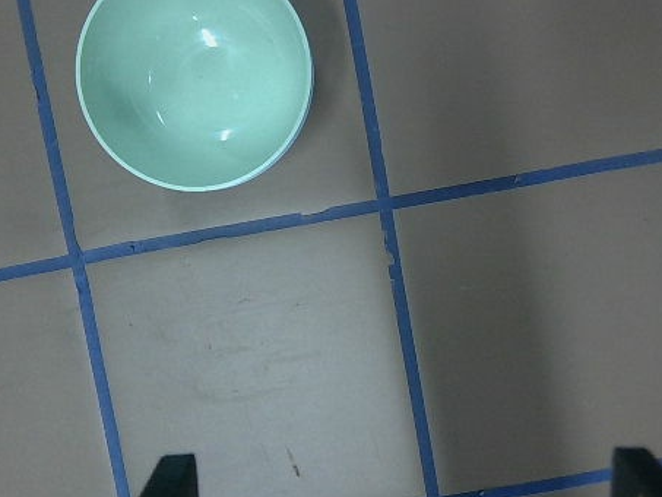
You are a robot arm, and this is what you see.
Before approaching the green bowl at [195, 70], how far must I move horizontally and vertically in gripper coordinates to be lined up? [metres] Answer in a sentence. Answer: Move the gripper 0.127 m to the left and 0.130 m up.
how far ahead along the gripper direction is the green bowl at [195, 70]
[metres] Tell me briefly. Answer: About 0.354 m along the axis.
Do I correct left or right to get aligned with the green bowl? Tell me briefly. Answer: Left for the green bowl.
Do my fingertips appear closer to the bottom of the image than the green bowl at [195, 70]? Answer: Yes.
